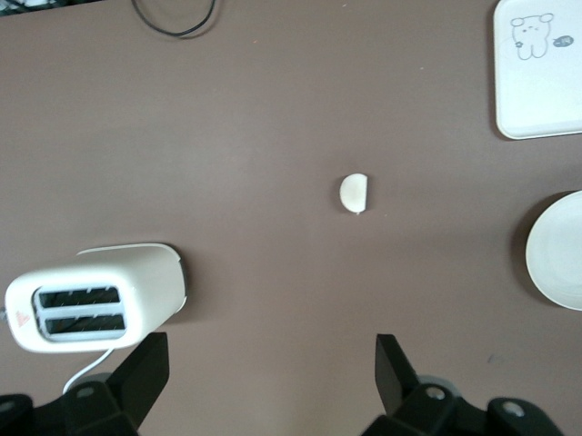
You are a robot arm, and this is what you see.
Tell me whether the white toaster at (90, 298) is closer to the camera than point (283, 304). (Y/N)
Y
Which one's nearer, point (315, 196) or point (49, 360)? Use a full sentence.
In the comparison between point (315, 196) and point (49, 360), the closer to the camera is point (315, 196).
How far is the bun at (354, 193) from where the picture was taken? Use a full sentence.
The bun at (354, 193) lies at roughly 590 millimeters from the camera.
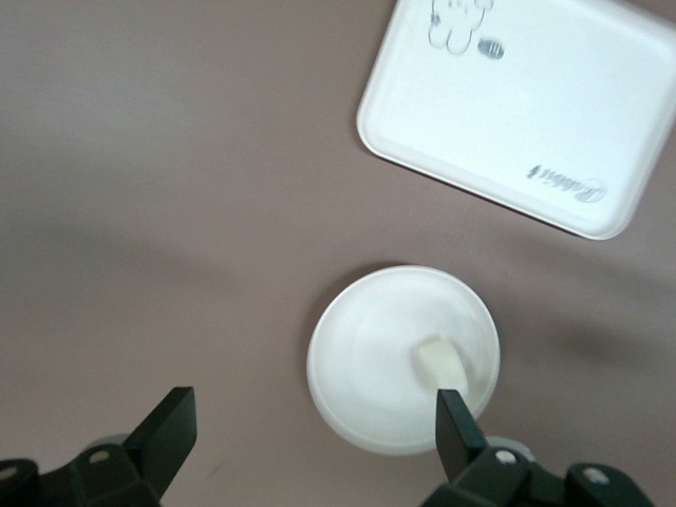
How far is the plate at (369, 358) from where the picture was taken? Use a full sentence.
The plate at (369, 358) lies at roughly 431 millimeters from the camera.
